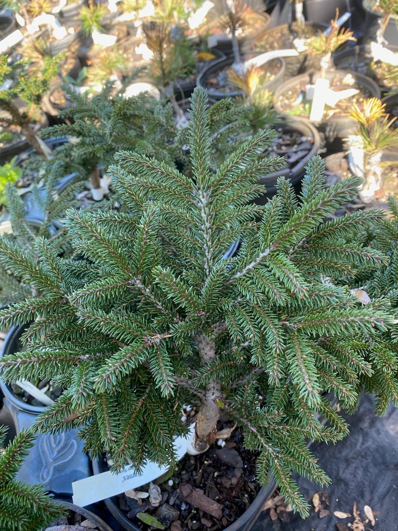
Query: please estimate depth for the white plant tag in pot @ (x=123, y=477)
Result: 375 millimeters.
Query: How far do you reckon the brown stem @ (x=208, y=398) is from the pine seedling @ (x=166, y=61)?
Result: 516 millimeters.
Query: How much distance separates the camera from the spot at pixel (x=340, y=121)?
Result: 669 millimeters.
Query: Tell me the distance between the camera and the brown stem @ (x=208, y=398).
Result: 358 millimeters.
